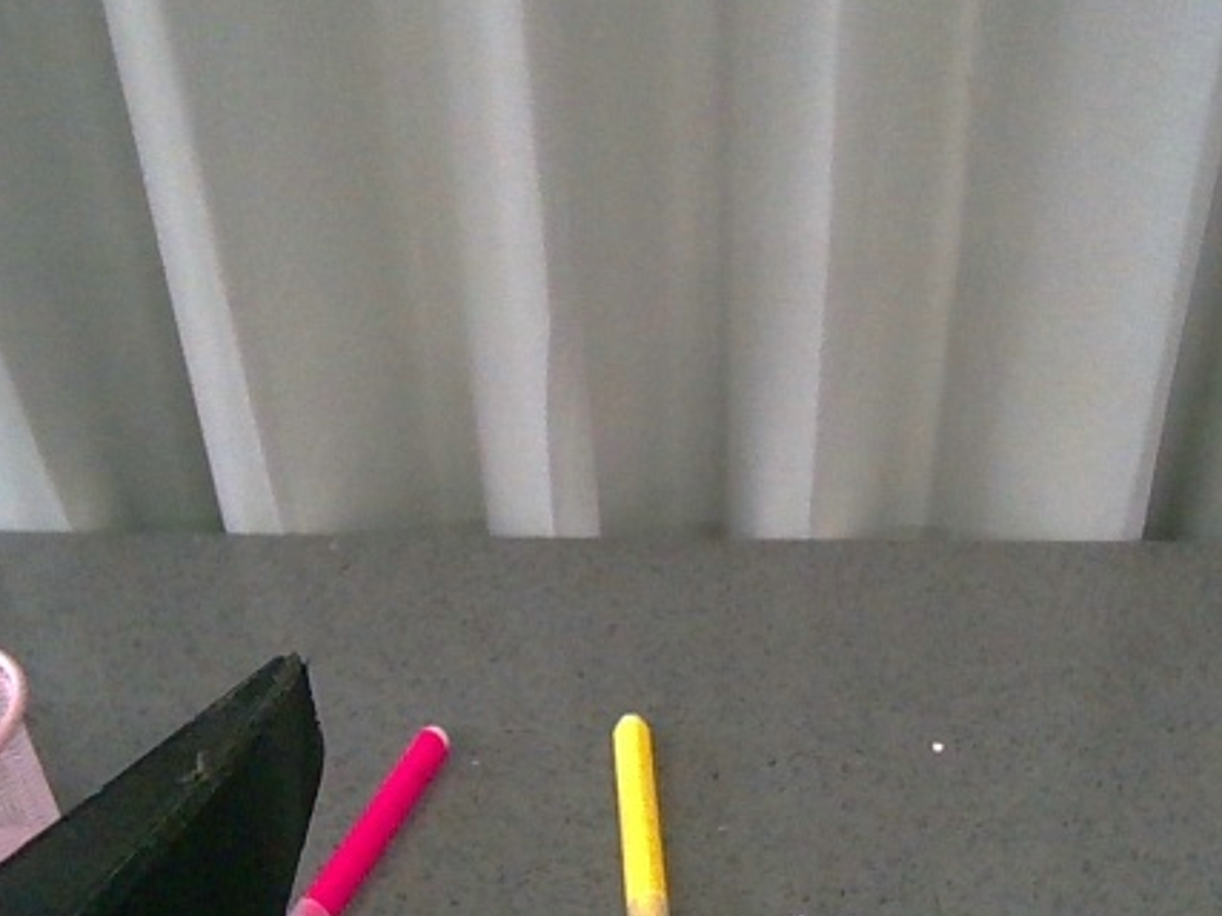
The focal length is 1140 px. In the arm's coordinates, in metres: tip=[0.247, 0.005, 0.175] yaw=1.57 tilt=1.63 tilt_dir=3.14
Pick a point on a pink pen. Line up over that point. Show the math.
Pink pen: pixel (353, 863)
Going straight down, the gripper lands: below the picture
Offset right in the picture ≈ -0.139 m
Offset up in the picture ≈ 0.235 m
Picture right, in the arm's axes = (cos(yaw), sin(yaw)) = (cos(1.57), sin(1.57)) = (0.001, 1.000)
Picture up, in the arm's axes = (-sin(yaw), cos(yaw)) = (-1.000, 0.001)
Move = offset right × picture right + offset up × picture up = -0.139 × (0.001, 1.000) + 0.235 × (-1.000, 0.001) = (-0.235, -0.139) m
New position = tip + move = (0.247, 0.005) + (-0.235, -0.139) = (0.012, -0.134) m
Length of the move = √((-0.235)² + (-0.139)²) = 0.273 m
Lined up before moving (within 0.02 m)? 0.273 ≥ 0.02, so no
